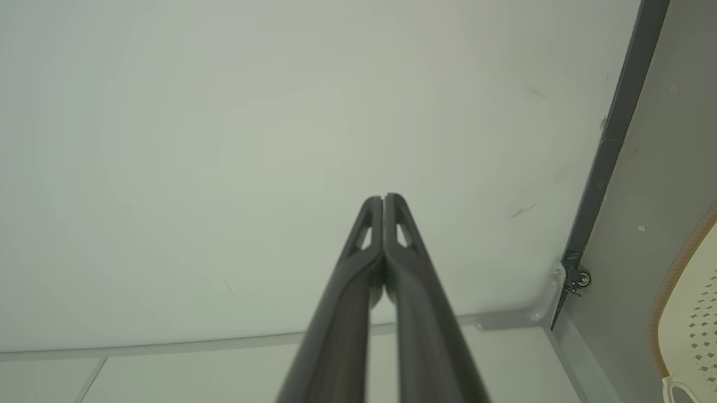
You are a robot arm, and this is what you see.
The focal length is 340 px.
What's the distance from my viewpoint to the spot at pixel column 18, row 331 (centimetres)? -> 86.8
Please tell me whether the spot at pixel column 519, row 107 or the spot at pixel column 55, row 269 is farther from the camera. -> spot at pixel column 55, row 269
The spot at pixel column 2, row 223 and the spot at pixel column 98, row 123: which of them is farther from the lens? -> spot at pixel column 2, row 223
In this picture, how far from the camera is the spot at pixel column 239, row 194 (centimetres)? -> 65.2
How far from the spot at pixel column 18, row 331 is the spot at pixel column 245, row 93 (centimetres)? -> 92.9
